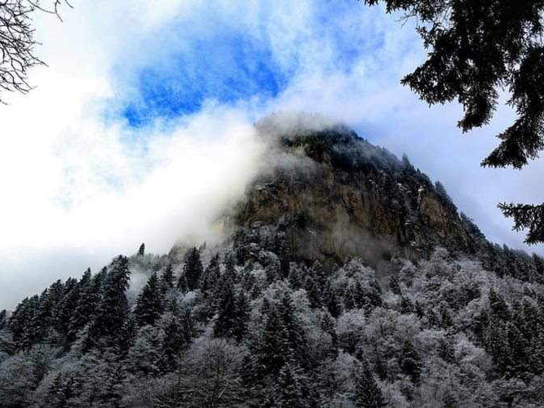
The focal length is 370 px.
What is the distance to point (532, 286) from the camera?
73236 mm

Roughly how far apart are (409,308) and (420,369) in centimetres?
2022

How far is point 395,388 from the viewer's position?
4040cm

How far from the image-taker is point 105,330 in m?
48.2

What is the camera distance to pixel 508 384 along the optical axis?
39351 millimetres

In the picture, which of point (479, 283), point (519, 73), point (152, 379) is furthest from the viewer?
point (479, 283)

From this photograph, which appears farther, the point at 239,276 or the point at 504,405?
the point at 239,276

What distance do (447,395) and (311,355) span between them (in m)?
15.1

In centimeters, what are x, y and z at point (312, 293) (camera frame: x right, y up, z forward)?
(729, -1593, 6668)

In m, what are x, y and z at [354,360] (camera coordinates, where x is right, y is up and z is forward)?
(9.90, -18.76, 44.81)

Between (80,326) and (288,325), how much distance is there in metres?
33.4

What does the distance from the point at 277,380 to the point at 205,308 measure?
3335 centimetres

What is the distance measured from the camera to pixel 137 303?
52.9 m

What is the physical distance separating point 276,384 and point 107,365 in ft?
74.7

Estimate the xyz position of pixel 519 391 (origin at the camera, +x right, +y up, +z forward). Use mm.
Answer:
(25602, -19325, 38185)

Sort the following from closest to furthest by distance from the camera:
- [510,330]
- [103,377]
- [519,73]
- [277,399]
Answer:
[519,73], [277,399], [103,377], [510,330]

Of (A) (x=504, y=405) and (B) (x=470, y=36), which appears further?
(A) (x=504, y=405)

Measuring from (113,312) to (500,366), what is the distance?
4816cm

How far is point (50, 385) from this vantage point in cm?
4016

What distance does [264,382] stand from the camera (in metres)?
28.9

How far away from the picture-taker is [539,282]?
7549 centimetres

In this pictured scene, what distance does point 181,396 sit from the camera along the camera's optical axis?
25203mm

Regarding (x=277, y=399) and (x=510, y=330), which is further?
(x=510, y=330)
